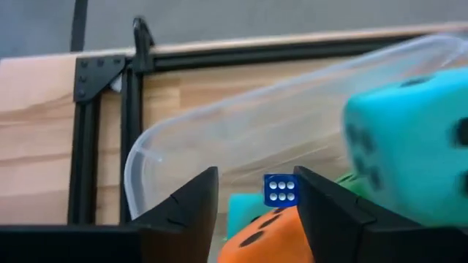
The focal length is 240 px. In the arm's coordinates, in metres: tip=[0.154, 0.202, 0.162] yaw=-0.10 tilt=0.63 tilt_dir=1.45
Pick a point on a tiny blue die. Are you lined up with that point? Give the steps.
Tiny blue die: at (281, 191)
Where the gripper would land if it went straight down: (242, 190)
Offset right in the image ~ 0.009 m
Offset up in the image ~ -0.008 m
Image right, in the arm's axes = (cos(yaw), sin(yaw)) = (cos(-0.10), sin(-0.10)) = (0.995, -0.100)
Image up, in the arm's axes = (-sin(yaw), cos(yaw)) = (0.100, 0.995)
Move = offset right * image right + offset up * image up = 0.009 * (0.995, -0.100) + (-0.008) * (0.100, 0.995) = (0.008, -0.009) m
New position = tip + move = (0.154, 0.202) + (0.008, -0.009) = (0.162, 0.193) m
Distance to move = sqrt(0.008**2 + (-0.009)**2) = 0.012 m
Lined up (within 0.02 m)? 0.012 < 0.02, so yes
